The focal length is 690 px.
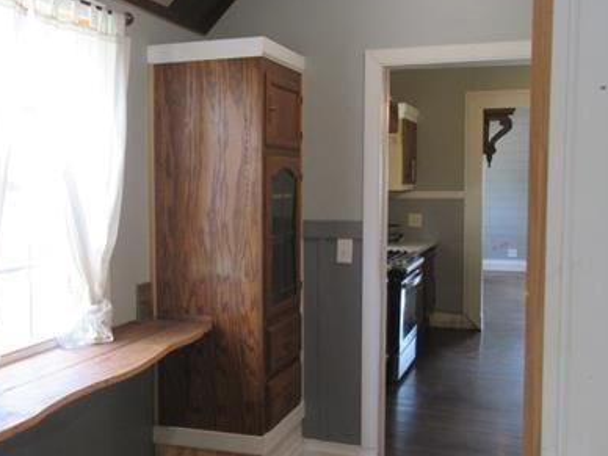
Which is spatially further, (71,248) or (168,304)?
(168,304)

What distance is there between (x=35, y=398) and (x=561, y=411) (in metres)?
1.87

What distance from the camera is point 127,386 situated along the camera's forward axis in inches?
121

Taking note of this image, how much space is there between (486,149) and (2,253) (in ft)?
19.3

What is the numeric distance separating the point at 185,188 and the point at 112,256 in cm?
47

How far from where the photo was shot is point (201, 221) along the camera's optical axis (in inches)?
124

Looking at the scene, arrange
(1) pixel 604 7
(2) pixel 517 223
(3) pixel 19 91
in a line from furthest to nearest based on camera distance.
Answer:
1. (2) pixel 517 223
2. (3) pixel 19 91
3. (1) pixel 604 7

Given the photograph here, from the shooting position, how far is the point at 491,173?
10788mm

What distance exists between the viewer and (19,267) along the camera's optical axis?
247 centimetres

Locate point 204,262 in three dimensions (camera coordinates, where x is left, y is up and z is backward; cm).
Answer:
(46, -16, -316)

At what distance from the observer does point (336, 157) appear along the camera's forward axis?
11.7 feet

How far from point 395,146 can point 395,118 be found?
0.23 meters

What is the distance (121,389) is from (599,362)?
272 cm

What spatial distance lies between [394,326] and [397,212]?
2.30 metres

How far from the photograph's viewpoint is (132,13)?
304cm

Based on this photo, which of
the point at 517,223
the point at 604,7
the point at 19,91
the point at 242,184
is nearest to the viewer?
the point at 604,7

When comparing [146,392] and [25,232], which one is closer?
[25,232]

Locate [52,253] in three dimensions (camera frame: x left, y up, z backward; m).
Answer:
(0.97, -0.10, -2.62)

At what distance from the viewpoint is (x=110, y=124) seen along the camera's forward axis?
9.26 feet

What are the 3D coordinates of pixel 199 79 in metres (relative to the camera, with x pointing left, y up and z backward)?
(0.47, 0.68, -3.13)

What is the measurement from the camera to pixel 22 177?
2447mm

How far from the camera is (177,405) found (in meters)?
3.23

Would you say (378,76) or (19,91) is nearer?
(19,91)
